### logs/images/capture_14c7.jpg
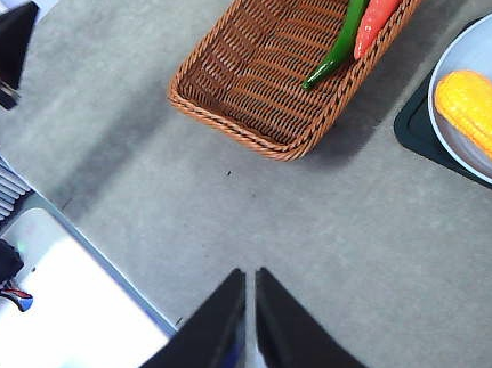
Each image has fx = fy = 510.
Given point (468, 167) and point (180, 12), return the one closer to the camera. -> Point (468, 167)
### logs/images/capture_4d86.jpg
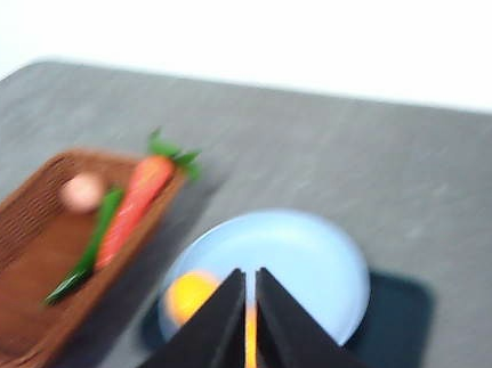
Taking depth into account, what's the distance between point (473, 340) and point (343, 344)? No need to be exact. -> About 12 centimetres
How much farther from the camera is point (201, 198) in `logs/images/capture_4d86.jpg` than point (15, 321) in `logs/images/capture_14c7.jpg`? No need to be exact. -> 11 centimetres
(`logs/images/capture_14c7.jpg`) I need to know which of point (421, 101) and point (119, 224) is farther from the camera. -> Point (119, 224)
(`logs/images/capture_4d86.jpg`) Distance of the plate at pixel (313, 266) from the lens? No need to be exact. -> About 55 centimetres
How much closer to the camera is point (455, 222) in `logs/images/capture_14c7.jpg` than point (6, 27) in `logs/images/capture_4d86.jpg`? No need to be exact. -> 61 centimetres
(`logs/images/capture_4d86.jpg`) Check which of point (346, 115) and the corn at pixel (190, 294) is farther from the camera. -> Point (346, 115)
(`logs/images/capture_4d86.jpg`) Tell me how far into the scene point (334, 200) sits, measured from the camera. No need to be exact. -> About 65 centimetres
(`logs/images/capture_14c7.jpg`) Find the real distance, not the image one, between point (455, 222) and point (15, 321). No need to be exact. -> About 46 centimetres
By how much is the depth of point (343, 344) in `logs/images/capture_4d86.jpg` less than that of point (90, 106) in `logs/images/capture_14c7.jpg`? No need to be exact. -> 20 centimetres
